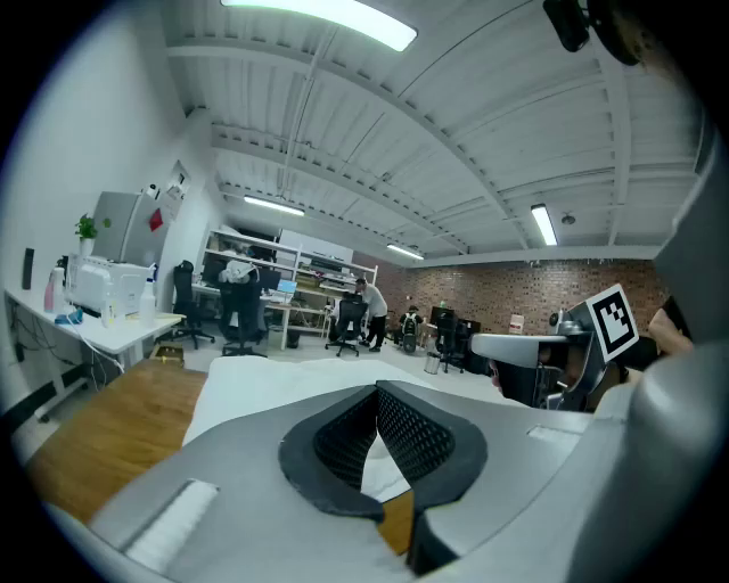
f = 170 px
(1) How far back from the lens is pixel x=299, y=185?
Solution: 270 cm.
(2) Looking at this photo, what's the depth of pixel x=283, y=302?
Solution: 266 cm.
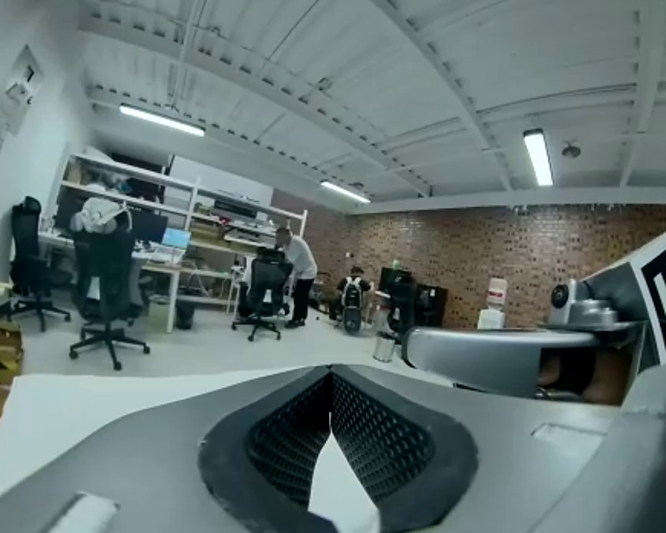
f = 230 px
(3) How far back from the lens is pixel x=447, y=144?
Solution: 259 cm.
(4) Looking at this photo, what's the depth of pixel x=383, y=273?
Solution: 421 cm.
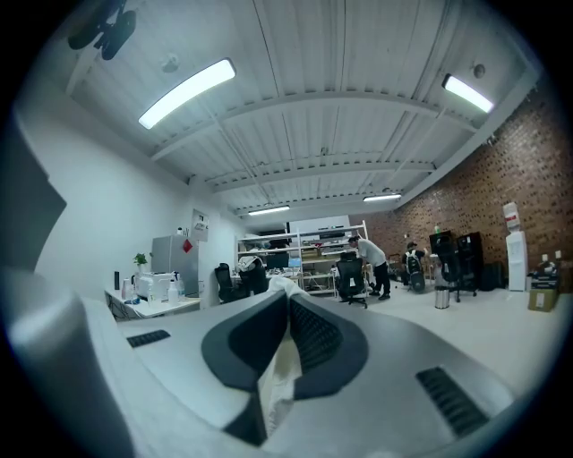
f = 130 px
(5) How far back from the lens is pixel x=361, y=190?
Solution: 359 cm.
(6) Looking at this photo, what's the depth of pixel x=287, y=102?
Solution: 115 cm.
